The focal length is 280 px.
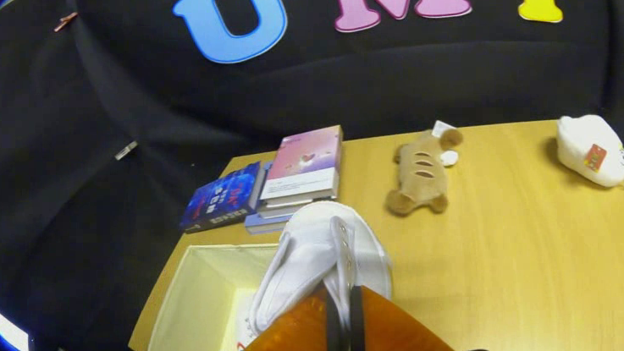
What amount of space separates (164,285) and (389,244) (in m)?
0.55

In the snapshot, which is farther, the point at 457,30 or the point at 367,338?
the point at 457,30

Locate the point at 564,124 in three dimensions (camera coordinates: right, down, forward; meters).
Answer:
(0.504, -0.124, 0.381)

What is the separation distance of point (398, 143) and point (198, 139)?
29.43 inches

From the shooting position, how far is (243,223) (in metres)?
0.64

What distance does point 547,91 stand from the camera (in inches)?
22.17

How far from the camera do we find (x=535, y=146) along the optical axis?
0.49 m

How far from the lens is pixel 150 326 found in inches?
19.01

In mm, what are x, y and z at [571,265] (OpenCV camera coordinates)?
(399, 165, 266)

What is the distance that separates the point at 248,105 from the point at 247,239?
1.630 ft

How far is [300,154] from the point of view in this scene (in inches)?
25.26

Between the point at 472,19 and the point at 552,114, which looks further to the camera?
the point at 552,114

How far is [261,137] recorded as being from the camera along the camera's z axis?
3.098 feet

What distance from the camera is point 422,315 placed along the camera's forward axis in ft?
1.10

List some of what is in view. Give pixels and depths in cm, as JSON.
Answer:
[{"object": "desk", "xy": [526, 261], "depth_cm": 32.0}, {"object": "open storage box", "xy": [196, 304], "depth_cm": 36.3}]

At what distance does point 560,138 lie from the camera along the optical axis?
383 mm

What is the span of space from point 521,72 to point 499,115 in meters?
0.17

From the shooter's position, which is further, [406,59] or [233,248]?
[406,59]
